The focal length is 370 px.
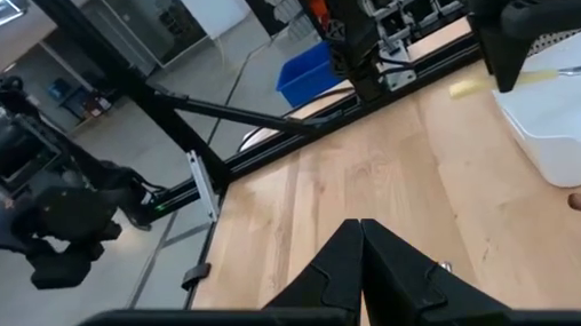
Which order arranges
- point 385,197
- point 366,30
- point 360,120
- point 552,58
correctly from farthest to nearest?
point 360,120 > point 366,30 > point 385,197 > point 552,58

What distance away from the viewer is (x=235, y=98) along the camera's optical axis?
13.172 feet

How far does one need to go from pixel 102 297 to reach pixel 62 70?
366.8 cm

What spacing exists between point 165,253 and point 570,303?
8.341 ft

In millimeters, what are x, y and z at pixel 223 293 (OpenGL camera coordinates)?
(-100, -197, -564)

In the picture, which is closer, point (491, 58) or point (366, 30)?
point (491, 58)

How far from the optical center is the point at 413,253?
0.078 meters

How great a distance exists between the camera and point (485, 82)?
21.67 inches

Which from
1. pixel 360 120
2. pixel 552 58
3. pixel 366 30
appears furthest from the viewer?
pixel 360 120

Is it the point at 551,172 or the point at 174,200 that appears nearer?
the point at 551,172

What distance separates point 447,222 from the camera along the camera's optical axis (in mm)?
413

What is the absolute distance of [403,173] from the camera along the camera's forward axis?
0.519 metres

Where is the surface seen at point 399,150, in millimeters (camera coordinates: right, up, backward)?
(169, 19, -559)

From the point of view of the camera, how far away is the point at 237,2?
17.539ft

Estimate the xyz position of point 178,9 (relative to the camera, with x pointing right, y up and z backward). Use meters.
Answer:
(-1.548, 2.144, -5.338)

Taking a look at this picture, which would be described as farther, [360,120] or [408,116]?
[360,120]

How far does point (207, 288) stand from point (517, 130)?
49.5 centimetres

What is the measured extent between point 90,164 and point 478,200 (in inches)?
30.34

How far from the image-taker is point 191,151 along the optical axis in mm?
767

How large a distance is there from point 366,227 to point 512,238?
33.4cm

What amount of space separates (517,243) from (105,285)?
9.518 feet

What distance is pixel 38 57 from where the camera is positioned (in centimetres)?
498.2

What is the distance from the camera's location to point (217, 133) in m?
3.485
